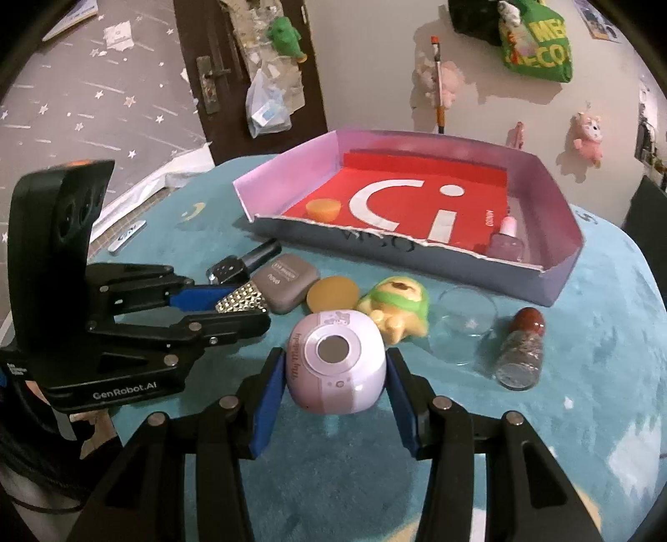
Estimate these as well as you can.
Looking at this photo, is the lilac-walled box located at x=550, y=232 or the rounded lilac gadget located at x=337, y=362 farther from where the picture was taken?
lilac-walled box
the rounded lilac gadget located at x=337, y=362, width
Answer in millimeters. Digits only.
43
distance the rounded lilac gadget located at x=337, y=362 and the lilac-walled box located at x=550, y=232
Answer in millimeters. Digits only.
232
